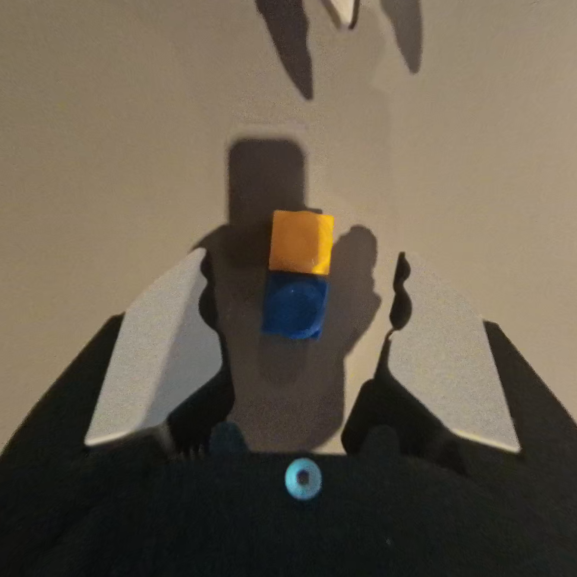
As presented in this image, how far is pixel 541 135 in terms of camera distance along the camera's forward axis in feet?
0.617

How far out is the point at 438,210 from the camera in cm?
19.2

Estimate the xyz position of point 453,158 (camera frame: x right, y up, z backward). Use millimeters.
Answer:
(111, 88, -189)

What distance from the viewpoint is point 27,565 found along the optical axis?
48 mm

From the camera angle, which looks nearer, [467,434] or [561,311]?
[467,434]

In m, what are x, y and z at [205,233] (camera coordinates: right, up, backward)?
(-0.052, 0.036, -0.191)

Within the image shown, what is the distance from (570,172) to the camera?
19.1 cm

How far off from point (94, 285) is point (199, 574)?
18.8 cm

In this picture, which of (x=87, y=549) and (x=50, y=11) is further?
(x=50, y=11)

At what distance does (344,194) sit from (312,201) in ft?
0.071

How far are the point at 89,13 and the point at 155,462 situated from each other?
248 millimetres

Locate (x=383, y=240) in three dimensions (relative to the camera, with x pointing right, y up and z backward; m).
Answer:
(0.063, 0.032, -0.193)

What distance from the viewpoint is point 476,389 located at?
0.067 meters

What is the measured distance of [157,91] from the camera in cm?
18.3

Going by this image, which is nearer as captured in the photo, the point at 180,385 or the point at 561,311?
the point at 180,385

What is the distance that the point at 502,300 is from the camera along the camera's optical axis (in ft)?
0.648

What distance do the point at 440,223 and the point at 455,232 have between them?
1.2 centimetres

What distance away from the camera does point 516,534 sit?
0.044 meters

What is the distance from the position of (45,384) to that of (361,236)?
21.6 cm

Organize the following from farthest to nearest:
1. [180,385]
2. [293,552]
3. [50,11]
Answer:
[50,11] → [180,385] → [293,552]

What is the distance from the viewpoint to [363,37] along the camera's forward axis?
0.594 ft

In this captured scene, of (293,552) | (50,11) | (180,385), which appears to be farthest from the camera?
(50,11)

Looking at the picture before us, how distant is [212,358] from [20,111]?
0.214 m
